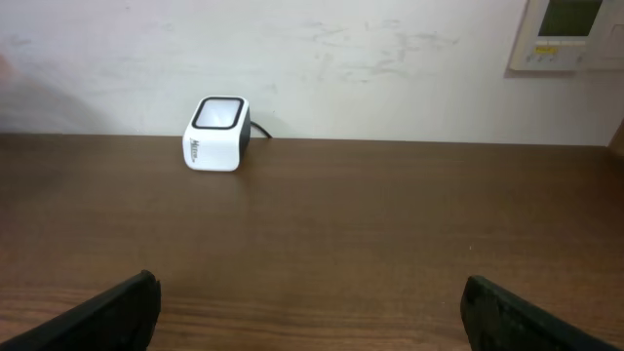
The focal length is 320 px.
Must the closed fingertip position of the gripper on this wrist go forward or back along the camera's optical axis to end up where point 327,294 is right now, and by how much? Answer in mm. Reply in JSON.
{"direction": "forward", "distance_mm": 203}

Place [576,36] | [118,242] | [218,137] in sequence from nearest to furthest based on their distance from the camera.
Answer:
[118,242] < [218,137] < [576,36]

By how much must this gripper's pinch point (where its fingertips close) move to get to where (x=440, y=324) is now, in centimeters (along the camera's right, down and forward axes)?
(11.3, 9.5, 17.7)

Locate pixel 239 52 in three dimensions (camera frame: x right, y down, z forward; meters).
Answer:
(-0.124, -0.216, 0.559)

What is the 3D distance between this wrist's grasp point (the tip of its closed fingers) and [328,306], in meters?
0.210

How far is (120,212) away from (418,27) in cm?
53.5

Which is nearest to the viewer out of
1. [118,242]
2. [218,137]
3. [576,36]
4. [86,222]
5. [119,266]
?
[119,266]

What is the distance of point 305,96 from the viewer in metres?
0.594

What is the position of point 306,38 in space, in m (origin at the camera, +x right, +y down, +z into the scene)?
(-0.004, -0.234, 0.544)

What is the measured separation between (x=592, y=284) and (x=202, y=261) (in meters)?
0.396

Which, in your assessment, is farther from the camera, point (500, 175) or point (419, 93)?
point (419, 93)

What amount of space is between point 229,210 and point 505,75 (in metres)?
0.528

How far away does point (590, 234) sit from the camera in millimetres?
381

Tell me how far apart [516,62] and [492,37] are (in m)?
0.063

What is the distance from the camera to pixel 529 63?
0.543 meters

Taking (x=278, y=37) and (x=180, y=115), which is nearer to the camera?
(x=278, y=37)

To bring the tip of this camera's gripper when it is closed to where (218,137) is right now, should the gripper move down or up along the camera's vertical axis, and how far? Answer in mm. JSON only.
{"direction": "up", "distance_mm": 90}

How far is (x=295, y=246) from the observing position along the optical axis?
0.357 meters

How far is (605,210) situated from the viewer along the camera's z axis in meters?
0.428

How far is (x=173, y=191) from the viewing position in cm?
45.5

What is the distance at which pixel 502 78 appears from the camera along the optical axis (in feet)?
1.850

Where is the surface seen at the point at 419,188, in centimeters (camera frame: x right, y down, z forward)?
(16.4, 2.1, 47.0)

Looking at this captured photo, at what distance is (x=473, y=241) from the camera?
367 millimetres

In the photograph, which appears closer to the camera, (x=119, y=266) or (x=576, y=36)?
(x=119, y=266)

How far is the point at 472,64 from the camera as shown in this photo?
554 millimetres

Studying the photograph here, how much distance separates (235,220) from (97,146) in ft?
1.235

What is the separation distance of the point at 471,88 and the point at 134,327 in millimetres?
632
